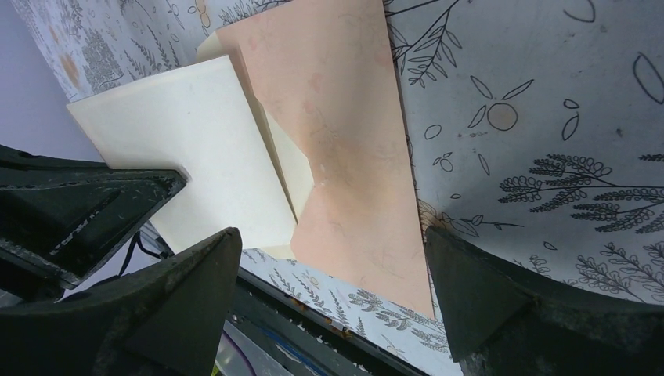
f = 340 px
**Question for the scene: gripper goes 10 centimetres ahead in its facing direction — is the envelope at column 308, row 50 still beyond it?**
no

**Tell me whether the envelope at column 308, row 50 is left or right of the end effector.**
left

